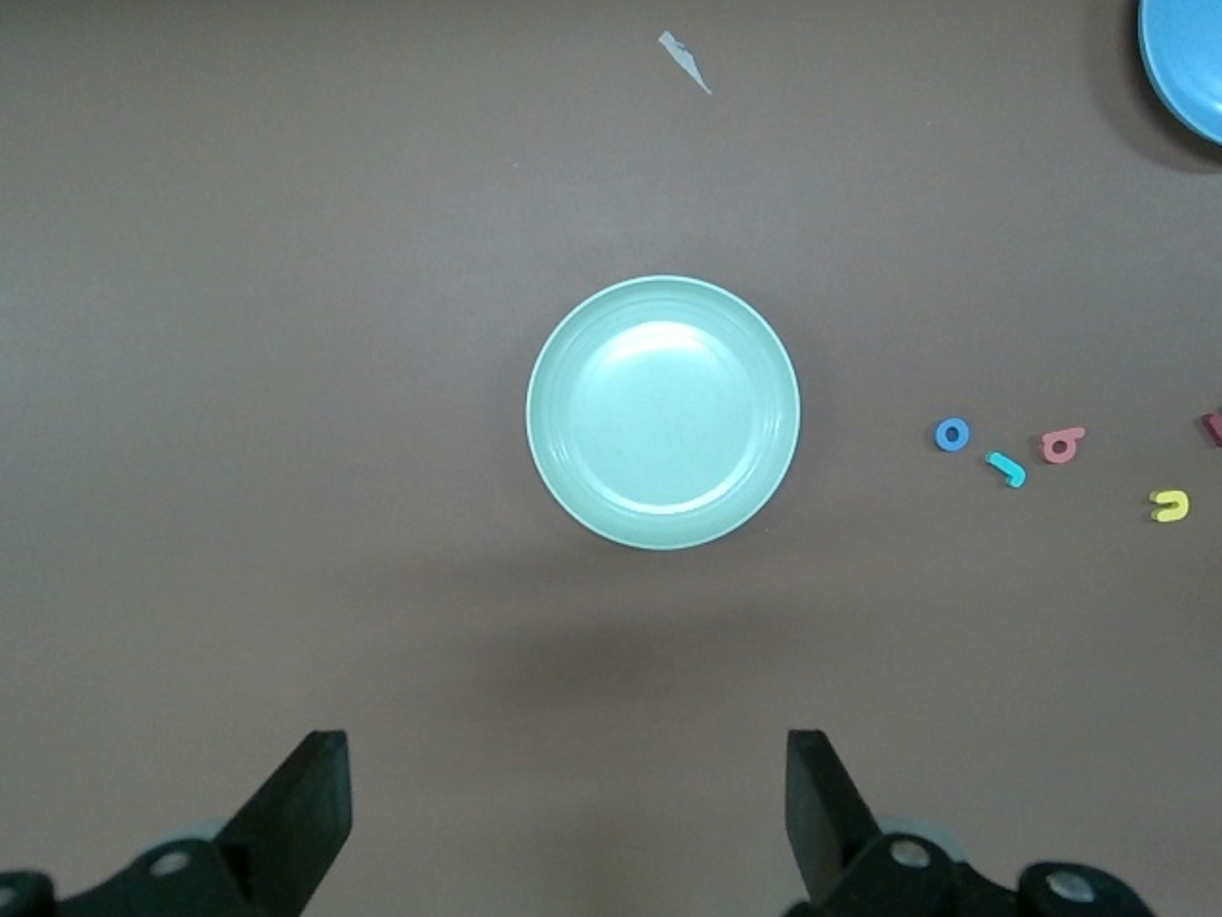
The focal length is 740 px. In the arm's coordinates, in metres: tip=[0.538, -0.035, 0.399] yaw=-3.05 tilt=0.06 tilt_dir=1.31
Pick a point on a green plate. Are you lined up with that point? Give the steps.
Green plate: at (663, 386)
Where the gripper would land: (615, 470)
Error right in the image ~ 0.037 m
Error up in the image ~ 0.062 m
Image right, in the arm's axes = (cos(yaw), sin(yaw)) = (cos(-3.05), sin(-3.05)) = (-0.996, -0.091)
Image up, in the arm's axes = (-sin(yaw), cos(yaw)) = (0.091, -0.996)
Move = error right * image right + error up * image up = 0.037 * (-0.996, -0.091) + 0.062 * (0.091, -0.996) = (-0.031, -0.065) m
New position = tip + move = (0.538, -0.035) + (-0.031, -0.065) = (0.507, -0.100) m
Length of the move = sqrt((-0.031)**2 + (-0.065)**2) = 0.072 m
Lined up (within 0.02 m)? 0.072 >= 0.02, so no
